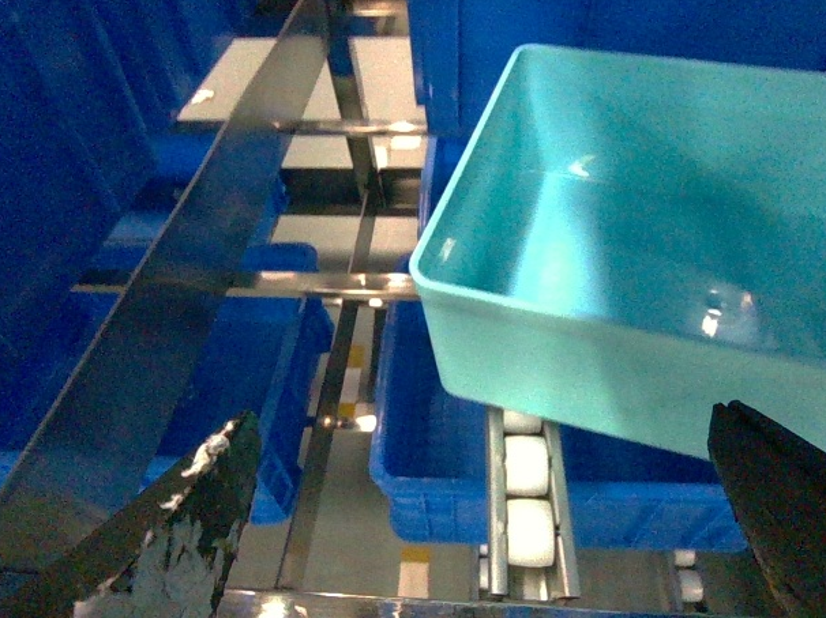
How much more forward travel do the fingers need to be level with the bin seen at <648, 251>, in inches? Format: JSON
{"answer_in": 10.5}
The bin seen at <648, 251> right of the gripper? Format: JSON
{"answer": true}
